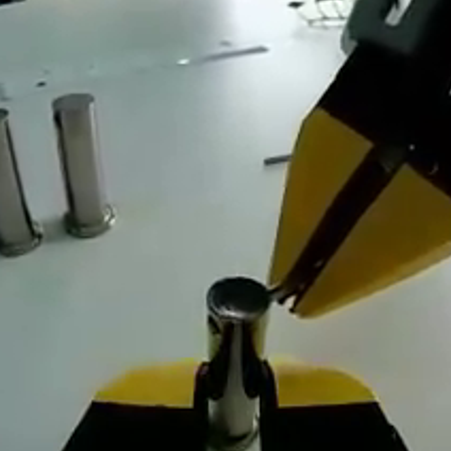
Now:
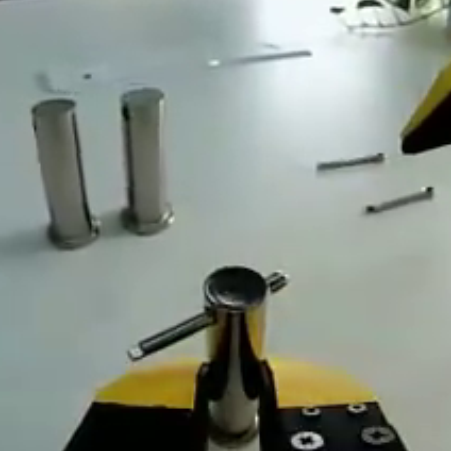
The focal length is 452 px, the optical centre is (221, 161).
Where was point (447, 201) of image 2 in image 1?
hidden
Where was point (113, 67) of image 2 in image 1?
[69, 73]
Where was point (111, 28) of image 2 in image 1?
[69, 35]
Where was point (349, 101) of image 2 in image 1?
[303, 94]
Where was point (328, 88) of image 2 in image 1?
[282, 82]
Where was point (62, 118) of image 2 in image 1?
out of view
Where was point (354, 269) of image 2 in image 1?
hidden
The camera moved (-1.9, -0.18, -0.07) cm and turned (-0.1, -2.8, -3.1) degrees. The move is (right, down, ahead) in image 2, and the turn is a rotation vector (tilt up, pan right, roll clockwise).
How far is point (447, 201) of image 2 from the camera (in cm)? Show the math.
Match in image 1: hidden, so can't triangulate
Depth by eye ~ 24.8 cm
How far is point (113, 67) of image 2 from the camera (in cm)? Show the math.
Match in image 1: (69, 73)
Lens distortion: too large to triangulate
Depth by eye ~ 43.0 cm
